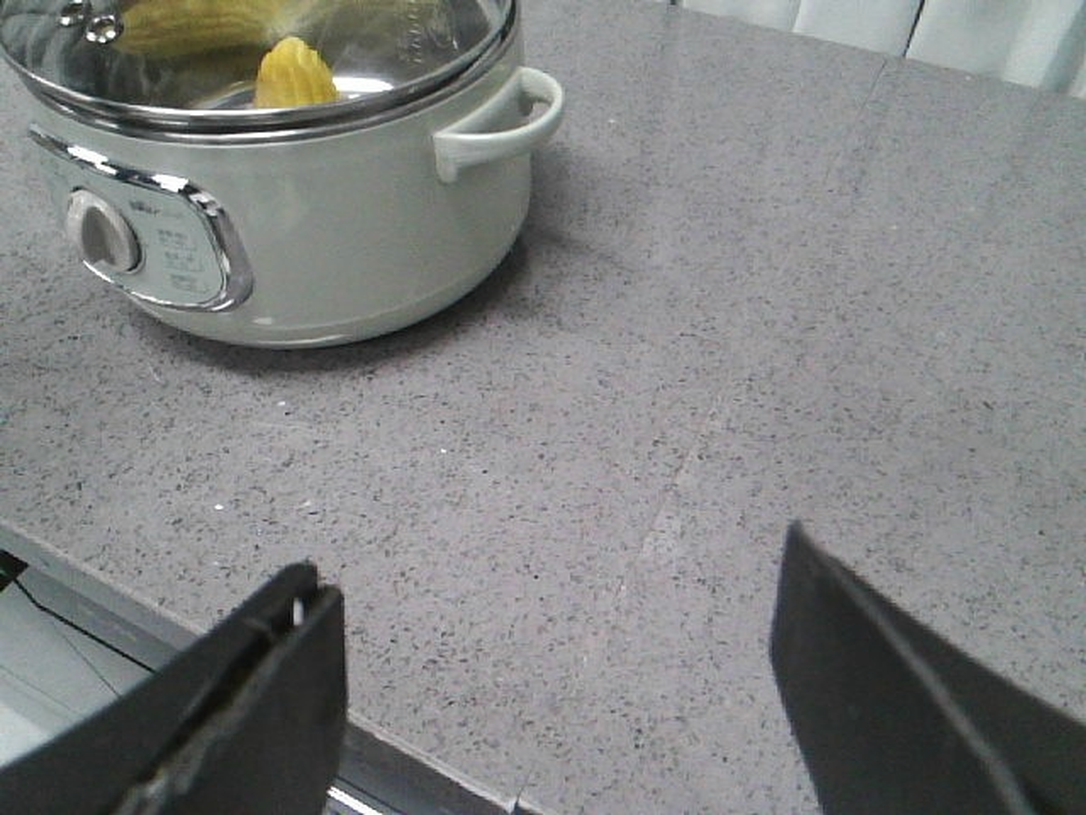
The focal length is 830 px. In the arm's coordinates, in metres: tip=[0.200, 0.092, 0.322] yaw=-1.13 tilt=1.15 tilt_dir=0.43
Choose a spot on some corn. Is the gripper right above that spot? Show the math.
Corn: pixel (296, 77)
Going straight down, the gripper lands: below the picture
Gap right in the picture ≈ -0.131 m
Gap up in the picture ≈ 0.380 m
Picture right, in the arm's axes = (cos(yaw), sin(yaw)) = (cos(-1.13), sin(-1.13)) = (0.427, -0.904)
Picture up, in the arm's axes = (-sin(yaw), cos(yaw)) = (0.904, 0.427)
Move = gap right × picture right + gap up × picture up = -0.131 × (0.427, -0.904) + 0.380 × (0.904, 0.427) = (0.288, 0.281) m
New position = tip + move = (0.200, 0.092) + (0.288, 0.281) = (0.488, 0.373) m
Distance to move = √(0.288² + 0.281²) = 0.402 m
Lined up (within 0.02 m)? 0.402 ≥ 0.02, so no
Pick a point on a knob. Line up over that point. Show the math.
Knob: pixel (104, 238)
Going straight down, the gripper lands: below the picture
Gap right in the picture ≈ -0.192 m
Gap up in the picture ≈ 0.250 m
Picture right, in the arm's axes = (cos(yaw), sin(yaw)) = (cos(-1.13), sin(-1.13)) = (0.427, -0.904)
Picture up, in the arm's axes = (-sin(yaw), cos(yaw)) = (0.904, 0.427)
Move = gap right × picture right + gap up × picture up = -0.192 × (0.427, -0.904) + 0.250 × (0.904, 0.427) = (0.144, 0.280) m
New position = tip + move = (0.200, 0.092) + (0.144, 0.280) = (0.344, 0.372) m
Distance to move = √(0.144² + 0.280²) = 0.315 m
Lined up to begin with (within 0.02 m)? 0.315 ≥ 0.02, so no
